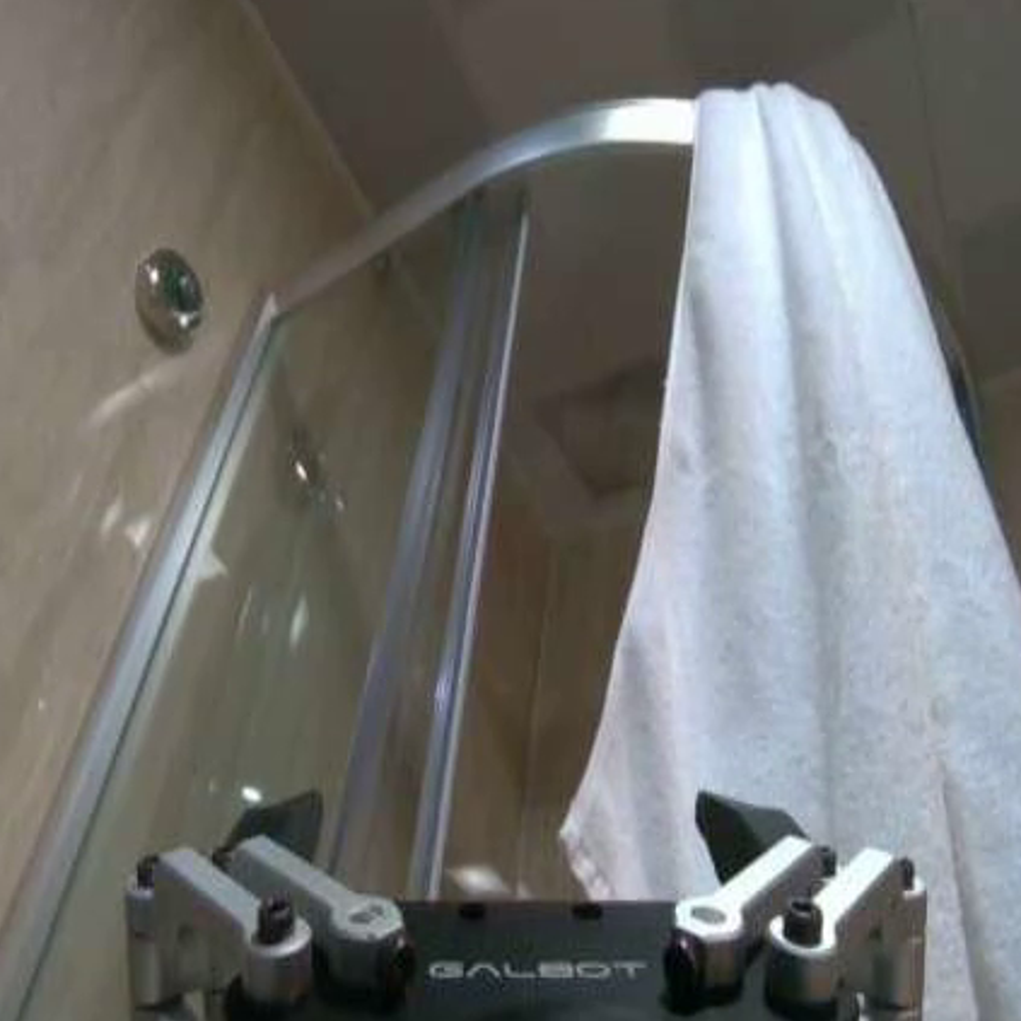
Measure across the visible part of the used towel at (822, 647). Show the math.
Physical size ≈ 26.2 cm
Edges: (601, 721), (1018, 582)
Size in pixels = √((1018 - 601)² + (721 - 582)²) = 440 px
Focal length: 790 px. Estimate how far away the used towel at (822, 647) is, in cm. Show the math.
Depth = focal length × physical size / size in pixels = 790 × 26.2 / 440 = 47.0 cm
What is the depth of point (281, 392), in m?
1.157
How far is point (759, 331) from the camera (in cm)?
68.9
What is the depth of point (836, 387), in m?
0.593
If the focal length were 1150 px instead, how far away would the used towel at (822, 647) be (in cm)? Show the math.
Depth = focal length × physical size / size in pixels = 1150 × 26.2 / 440 = 68.5 cm
